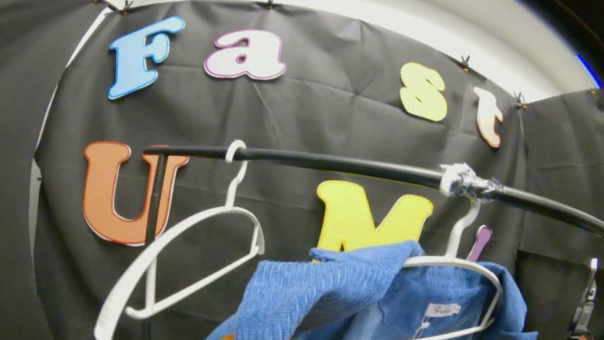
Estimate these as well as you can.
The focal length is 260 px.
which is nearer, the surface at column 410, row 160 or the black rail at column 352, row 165 the black rail at column 352, row 165
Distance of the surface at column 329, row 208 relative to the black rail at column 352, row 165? 36.9 centimeters
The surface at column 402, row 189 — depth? 63.5 centimeters
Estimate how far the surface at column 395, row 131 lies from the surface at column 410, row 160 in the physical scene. 9.3 centimeters
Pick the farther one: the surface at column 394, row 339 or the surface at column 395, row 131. the surface at column 395, row 131
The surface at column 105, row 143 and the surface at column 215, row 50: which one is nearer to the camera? the surface at column 105, row 143
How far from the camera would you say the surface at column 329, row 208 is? 57.5 centimeters
